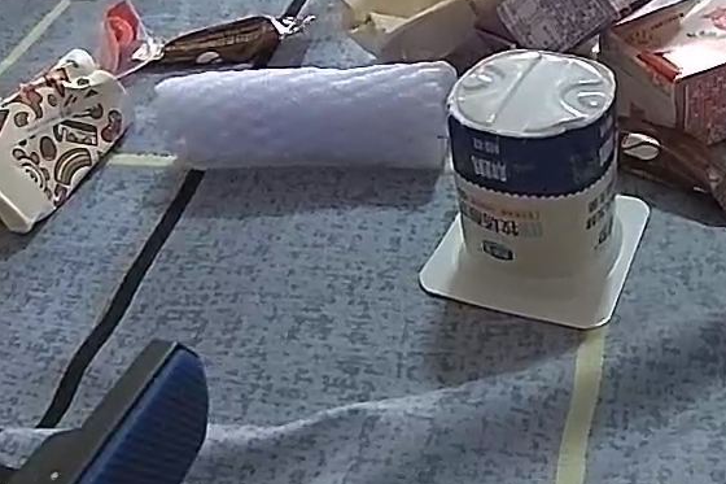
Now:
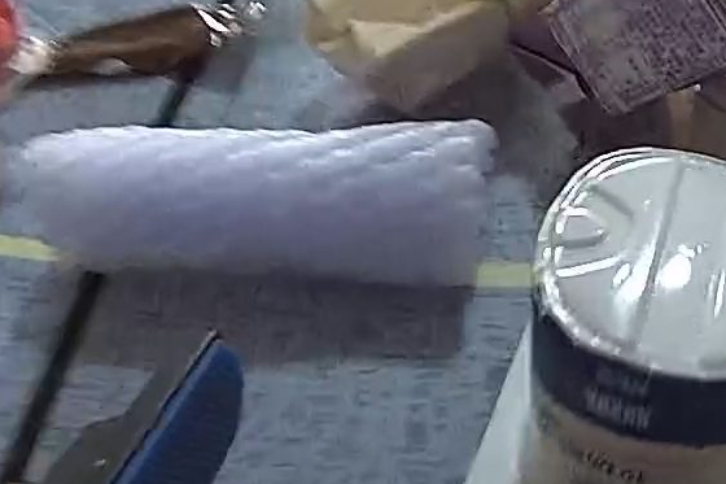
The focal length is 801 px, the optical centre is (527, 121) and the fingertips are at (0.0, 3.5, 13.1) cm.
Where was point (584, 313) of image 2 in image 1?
[468, 113]
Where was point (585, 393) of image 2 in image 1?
[472, 161]
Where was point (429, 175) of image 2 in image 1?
[410, 89]
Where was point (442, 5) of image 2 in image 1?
[431, 4]
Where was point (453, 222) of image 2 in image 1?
[427, 121]
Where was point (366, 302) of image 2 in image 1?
[371, 178]
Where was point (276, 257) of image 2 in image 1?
[314, 149]
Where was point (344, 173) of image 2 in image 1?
[357, 89]
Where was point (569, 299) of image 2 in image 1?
[462, 108]
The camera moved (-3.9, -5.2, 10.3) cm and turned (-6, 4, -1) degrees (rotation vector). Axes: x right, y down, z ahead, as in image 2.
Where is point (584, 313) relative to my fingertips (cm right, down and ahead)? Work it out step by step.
Same point in image 1: (468, 113)
Lens distortion: small
Corrected for the turn = (468, 113) rotated by (6, -4, 1) degrees = (412, 27)
Shift in y = 27 − 313 = -286 px
Pixels from centre = 27 − 121 = -94 px
Depth = (focal length × move down − pixels from centre × move ahead) ÷ shift = (801 × (-5.2) − (-94) × 10.3) ÷ (-286) = (-4165.2 − (-968.2)) ÷ (-286) = -3197 ÷ (-286) = 11.2 cm
Right of the camera = (x − centre x) × depth ÷ focal length = (584 − 527) × 11.2 ÷ 801 = 0.8 cm
Down from the camera = (y − centre y) × depth ÷ focal length = (313 − 121) × 11.2 ÷ 801 = 2.7 cm
Offset = (right, down, depth) − fingertips = (0.8, 2.7, 11.2) − (0.0, 3.5, 13.1) = (0.8, -0.8, -1.9) cm
If I closed now, would that point be between the fingertips? maybe
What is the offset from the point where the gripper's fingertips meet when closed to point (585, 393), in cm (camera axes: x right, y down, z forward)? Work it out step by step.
Same point in image 1: (472, 161)
Lens distortion: small
Corrected for the turn = (472, 161) rotated by (6, -4, 1) degrees = (415, 76)
Shift in y = 76 − 393 = -317 px
Pixels from centre = 76 − 121 = -45 px
Depth = (focal length × move down − pixels from centre × move ahead) ÷ shift = (801 × (-5.2) − (-45) × 10.3) ÷ (-317) = (-4165.2 − (-463.5)) ÷ (-317) = -3701.7 ÷ (-317) = 11.7 cm
Right of the camera ≈ 0.9 cm
Down from the camera ≈ 4.2 cm
Offset = (right, down, depth) − fingertips = (0.9, 4.2, 11.7) − (0.0, 3.5, 13.1) = (0.9, 0.7, -1.4) cm
If I closed now, would that point be between the fingertips? yes
